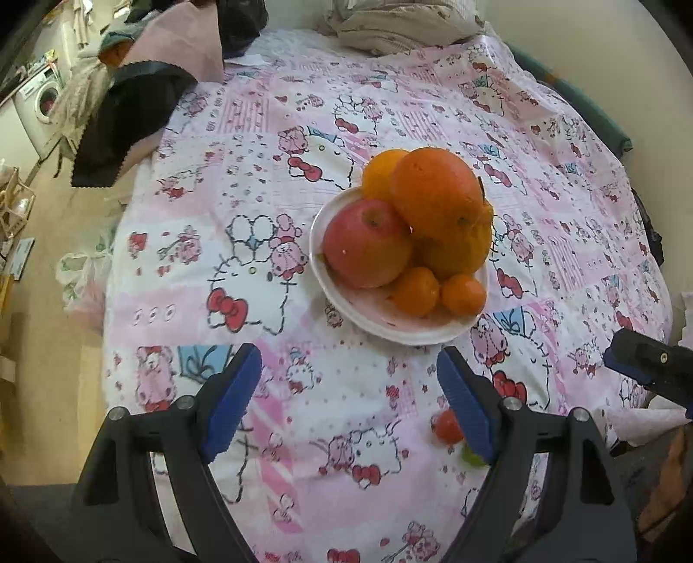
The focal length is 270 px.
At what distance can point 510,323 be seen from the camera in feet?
0.90

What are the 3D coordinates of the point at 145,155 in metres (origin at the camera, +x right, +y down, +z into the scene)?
(-0.319, -0.191, 0.297)

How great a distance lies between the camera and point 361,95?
0.46m

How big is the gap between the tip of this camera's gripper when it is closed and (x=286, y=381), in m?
0.10

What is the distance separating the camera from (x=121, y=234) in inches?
9.37

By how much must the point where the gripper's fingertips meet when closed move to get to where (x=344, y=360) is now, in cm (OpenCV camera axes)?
(-0.3, 3.7, 9.3)

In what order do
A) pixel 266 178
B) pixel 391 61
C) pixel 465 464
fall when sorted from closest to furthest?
1. pixel 465 464
2. pixel 266 178
3. pixel 391 61

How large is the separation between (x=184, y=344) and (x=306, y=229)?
6.71 inches

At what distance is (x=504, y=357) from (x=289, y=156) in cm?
36.6

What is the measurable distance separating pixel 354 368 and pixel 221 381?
0.497 feet

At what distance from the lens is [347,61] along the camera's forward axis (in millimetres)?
611

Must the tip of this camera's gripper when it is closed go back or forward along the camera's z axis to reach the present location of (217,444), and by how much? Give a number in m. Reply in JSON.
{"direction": "back", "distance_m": 0.068}

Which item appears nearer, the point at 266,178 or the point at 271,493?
the point at 271,493

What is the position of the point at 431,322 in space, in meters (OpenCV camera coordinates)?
(0.080, 0.043, 0.246)

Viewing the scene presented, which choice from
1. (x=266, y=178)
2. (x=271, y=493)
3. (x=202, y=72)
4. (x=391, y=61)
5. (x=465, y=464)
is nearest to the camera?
(x=271, y=493)

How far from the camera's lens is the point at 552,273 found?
0.31 m

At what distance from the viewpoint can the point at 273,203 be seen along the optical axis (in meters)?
0.29

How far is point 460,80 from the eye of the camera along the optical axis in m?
0.57

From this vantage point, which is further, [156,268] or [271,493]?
[156,268]

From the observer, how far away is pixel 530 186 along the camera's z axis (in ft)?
1.31

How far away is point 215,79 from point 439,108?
0.48 m

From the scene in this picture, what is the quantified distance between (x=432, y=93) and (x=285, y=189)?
1.658 ft

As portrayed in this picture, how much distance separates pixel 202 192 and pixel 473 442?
34.1 centimetres

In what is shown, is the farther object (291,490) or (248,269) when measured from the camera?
(248,269)

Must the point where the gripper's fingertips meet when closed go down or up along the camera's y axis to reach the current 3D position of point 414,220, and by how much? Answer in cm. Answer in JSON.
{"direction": "up", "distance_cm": 7.8}

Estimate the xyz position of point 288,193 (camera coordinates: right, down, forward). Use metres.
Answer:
(-0.071, -0.100, 0.301)

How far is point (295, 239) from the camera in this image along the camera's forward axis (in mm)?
274
